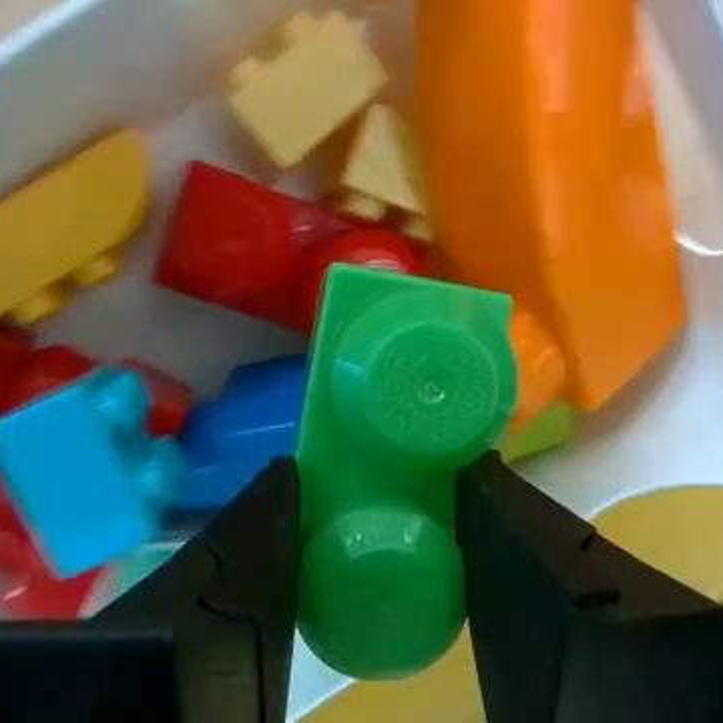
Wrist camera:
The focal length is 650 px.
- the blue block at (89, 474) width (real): 2.8cm
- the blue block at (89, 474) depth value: 11.8cm
